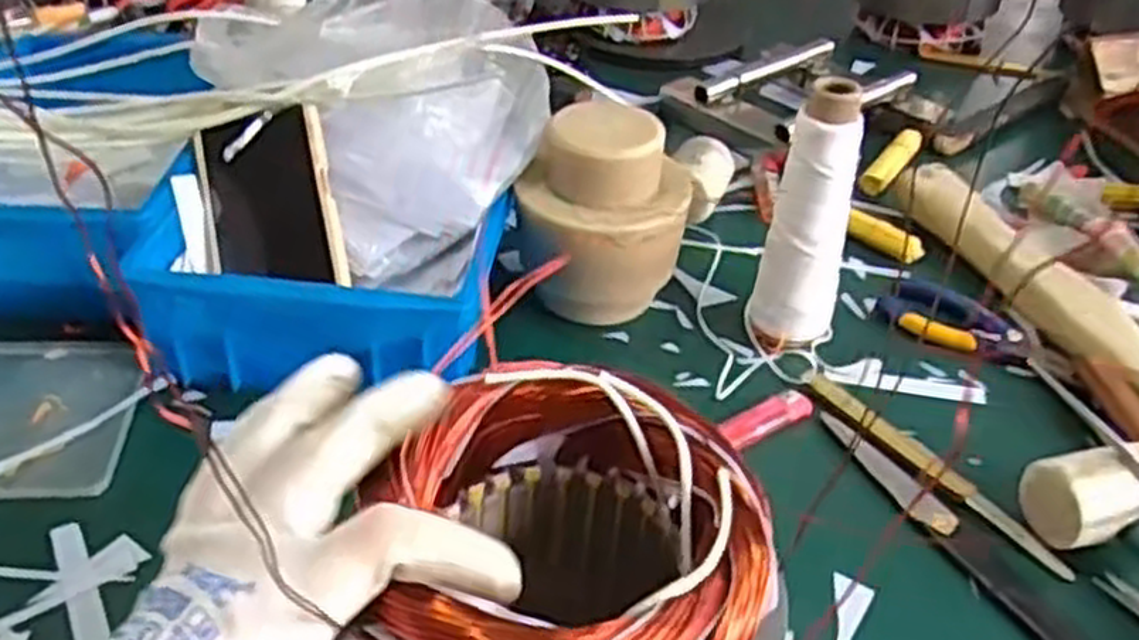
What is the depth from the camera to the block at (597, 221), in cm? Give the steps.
Edge pixels: (604, 98), (604, 325)
Real span across the line of sight ≈ 14.6 cm
Span in pixels = 325 − 98 = 227 px
Focal length ≈ 1040 px
Depth = focal length × real span ÷ span in pixels = 1040 × 14.6 ÷ 227 = 66.9 cm
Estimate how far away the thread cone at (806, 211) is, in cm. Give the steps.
Edge pixels: (846, 77), (781, 348)
Real span across the line of sight ≈ 17.0 cm
Span in pixels = √((846 − 781)² + (348 − 77)²) = 279 px
Depth = focal length × real span ÷ span in pixels = 1040 × 17.0 ÷ 279 = 63.4 cm
